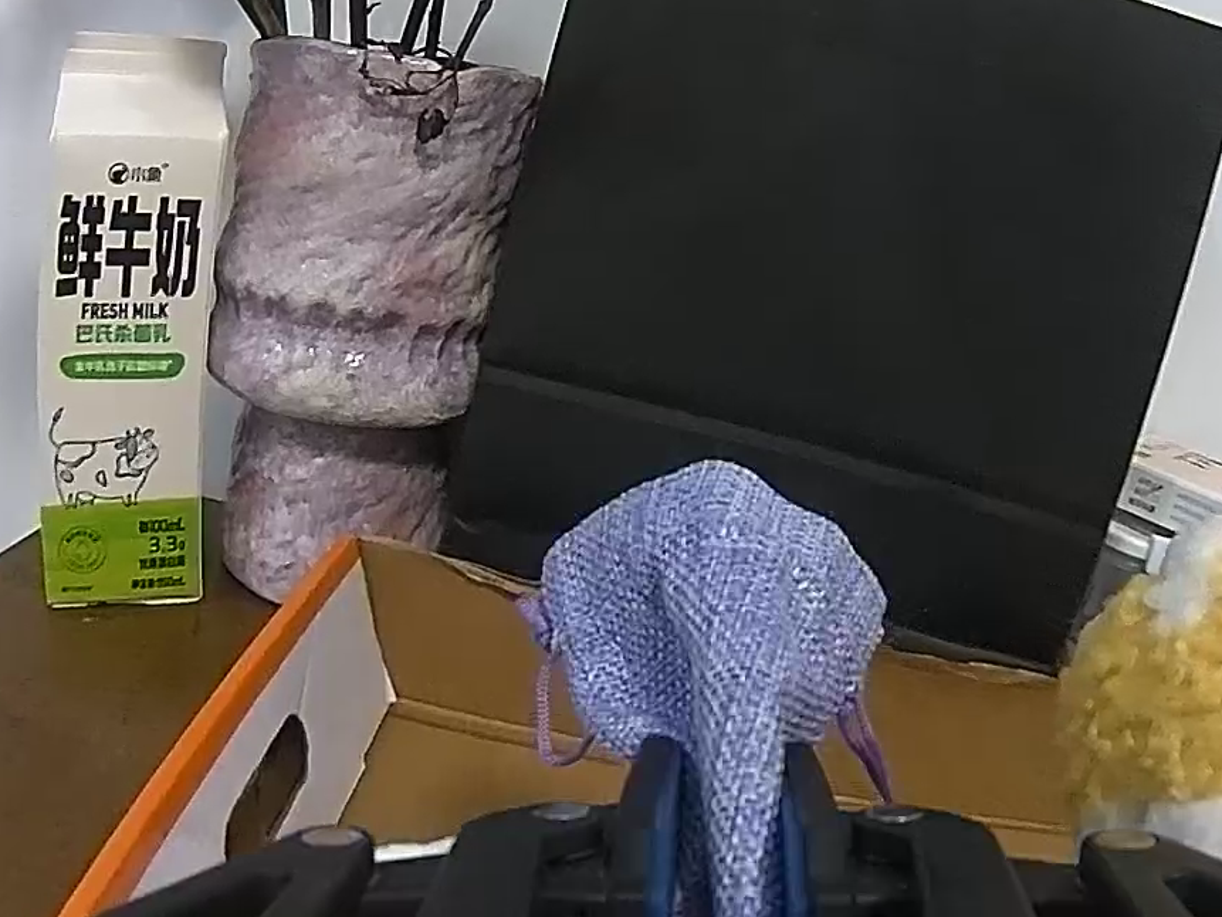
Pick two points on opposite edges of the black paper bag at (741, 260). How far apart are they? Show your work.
Actual size ~ 25.5 cm
Edges: (513, 204), (1158, 364)
Size in the image = sqrt((1158 - 513)**2 + (364 - 204)**2) = 665 px
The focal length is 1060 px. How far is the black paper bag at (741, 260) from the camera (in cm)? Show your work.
Distance from the camera = focal length * actual size / size in the image = 1060 * 25.5 / 665 = 40.6 cm
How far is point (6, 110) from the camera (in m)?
0.489
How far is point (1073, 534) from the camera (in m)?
0.406
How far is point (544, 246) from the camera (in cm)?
39.5
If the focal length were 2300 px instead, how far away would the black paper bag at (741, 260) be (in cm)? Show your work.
Distance from the camera = focal length * actual size / size in the image = 2300 * 25.5 / 665 = 88.2 cm
